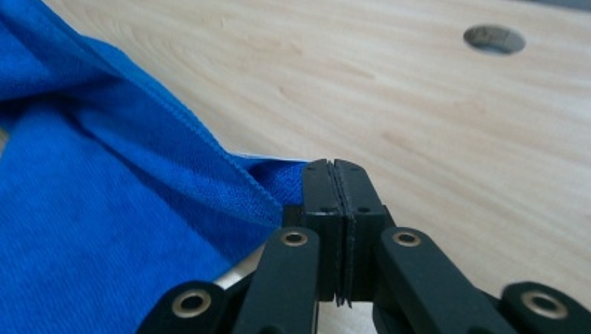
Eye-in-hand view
Can you tell how far the spot at pixel x=321, y=238 is from the camera in cm? Answer: 7.9 centimetres.
Say how much deeper the spot at pixel x=474, y=60 sits than the spot at pixel x=49, y=156. Report lengths in cm. Answer: 3.9 centimetres.
What's the straight distance from the spot at pixel x=49, y=156 over to the spot at pixel x=587, y=207 in cm? Answer: 33.1 centimetres.
Relative to the spot at pixel x=369, y=312, how far back does the spot at pixel x=55, y=235 sit in cm? Answer: 3.9 centimetres.
Tell which is farther away: the spot at pixel x=413, y=100 or the spot at pixel x=587, y=207. Answer: The spot at pixel x=413, y=100.
What's the 3D distance the spot at pixel x=474, y=60 to the spot at pixel x=413, y=100 in cm? Answer: 7.6 centimetres.
